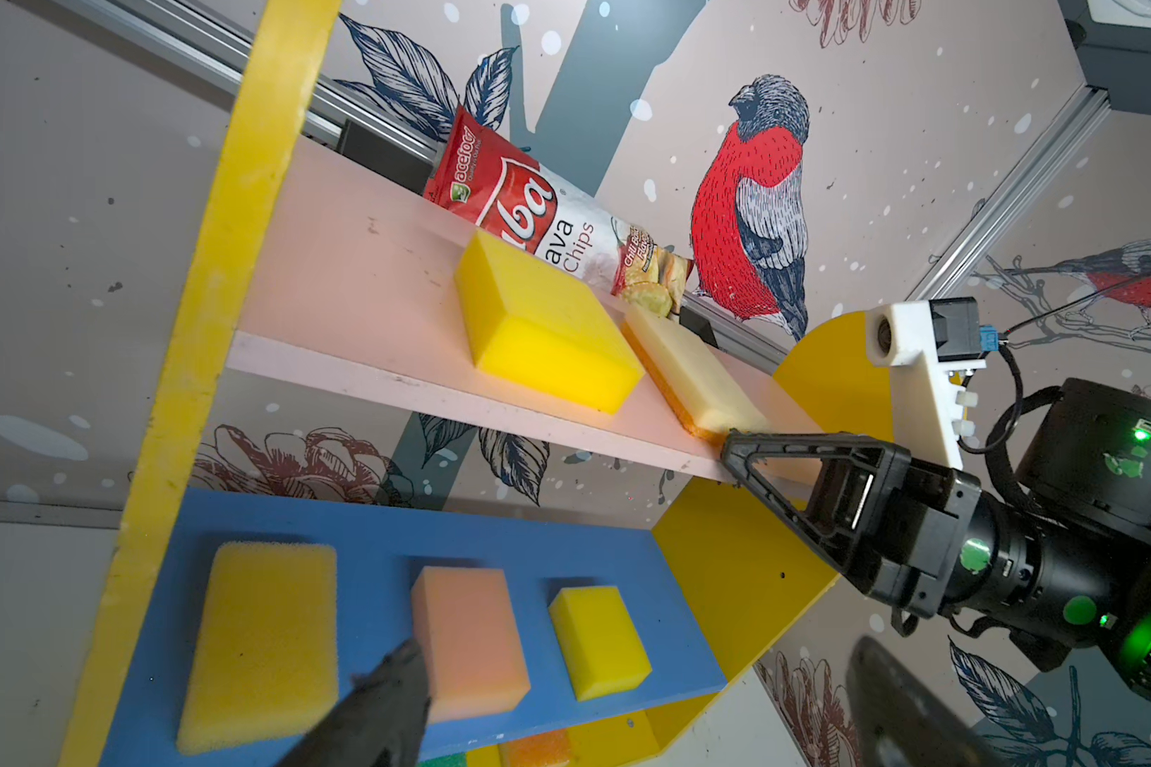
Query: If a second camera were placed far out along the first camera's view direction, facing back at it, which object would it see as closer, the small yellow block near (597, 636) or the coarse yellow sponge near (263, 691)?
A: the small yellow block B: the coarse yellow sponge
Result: A
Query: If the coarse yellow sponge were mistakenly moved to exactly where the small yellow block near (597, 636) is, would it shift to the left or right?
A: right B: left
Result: A
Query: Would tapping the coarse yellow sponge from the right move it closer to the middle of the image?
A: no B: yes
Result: A
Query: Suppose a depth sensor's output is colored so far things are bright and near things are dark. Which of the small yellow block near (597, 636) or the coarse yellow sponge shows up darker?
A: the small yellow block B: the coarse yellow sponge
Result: B
